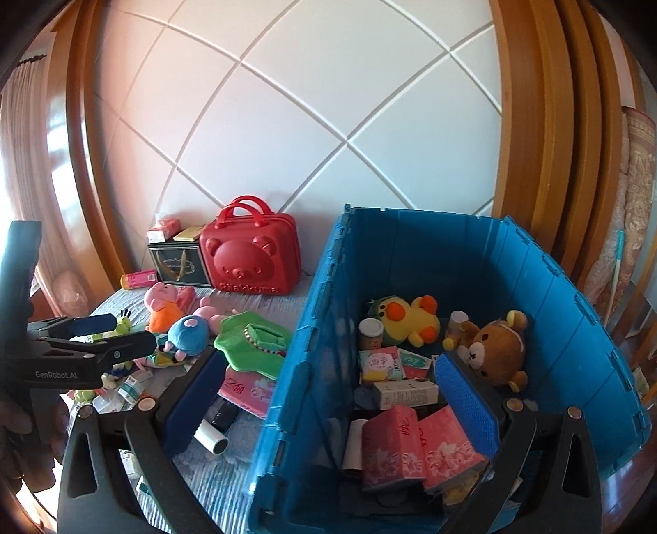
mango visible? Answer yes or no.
no
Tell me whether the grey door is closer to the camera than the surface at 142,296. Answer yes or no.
This image doesn't seem to have a grey door in it.
